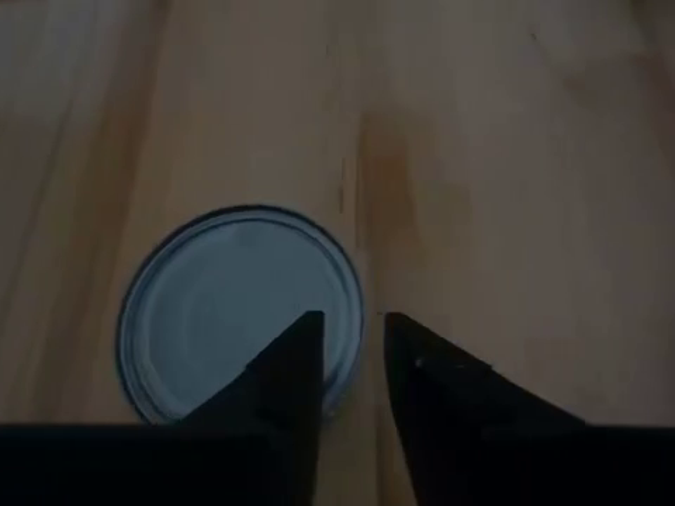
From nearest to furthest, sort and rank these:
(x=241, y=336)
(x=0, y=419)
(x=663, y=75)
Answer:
1. (x=241, y=336)
2. (x=0, y=419)
3. (x=663, y=75)

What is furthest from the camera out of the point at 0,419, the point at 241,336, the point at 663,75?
the point at 663,75

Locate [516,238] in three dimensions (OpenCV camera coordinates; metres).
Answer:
(0.070, -0.006, 0.182)

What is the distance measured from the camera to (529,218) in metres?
0.185

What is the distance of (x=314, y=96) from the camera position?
8.93 inches

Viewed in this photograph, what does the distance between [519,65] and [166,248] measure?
0.182m

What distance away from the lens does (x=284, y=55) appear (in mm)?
242

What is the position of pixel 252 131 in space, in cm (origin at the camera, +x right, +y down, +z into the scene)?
(-4.2, -5.9, 22.2)

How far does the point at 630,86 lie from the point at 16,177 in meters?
0.300

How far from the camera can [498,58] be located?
0.732ft

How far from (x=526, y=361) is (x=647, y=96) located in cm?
13.4

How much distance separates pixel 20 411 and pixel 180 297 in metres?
0.092

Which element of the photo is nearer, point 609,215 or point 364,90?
point 609,215

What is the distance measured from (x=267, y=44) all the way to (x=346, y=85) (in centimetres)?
5.6

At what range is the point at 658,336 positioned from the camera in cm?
16.0

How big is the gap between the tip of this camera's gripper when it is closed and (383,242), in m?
0.083

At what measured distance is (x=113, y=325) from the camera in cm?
18.6

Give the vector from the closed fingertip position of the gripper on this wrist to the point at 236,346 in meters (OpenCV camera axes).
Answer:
(-0.037, 0.009, 0.033)

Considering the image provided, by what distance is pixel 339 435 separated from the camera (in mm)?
158

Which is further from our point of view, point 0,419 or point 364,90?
point 364,90

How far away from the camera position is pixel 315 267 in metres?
0.152

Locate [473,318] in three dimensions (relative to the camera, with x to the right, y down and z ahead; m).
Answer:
(0.050, 0.024, 0.170)

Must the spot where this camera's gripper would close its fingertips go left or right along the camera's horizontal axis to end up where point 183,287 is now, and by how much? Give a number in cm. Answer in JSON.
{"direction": "left", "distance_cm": 5.7}

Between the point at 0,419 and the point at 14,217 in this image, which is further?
the point at 14,217

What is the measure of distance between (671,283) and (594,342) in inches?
1.46

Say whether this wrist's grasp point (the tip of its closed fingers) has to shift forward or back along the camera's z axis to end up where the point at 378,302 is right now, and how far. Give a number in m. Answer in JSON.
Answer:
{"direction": "forward", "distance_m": 0.067}

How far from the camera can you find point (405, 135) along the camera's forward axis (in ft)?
0.689
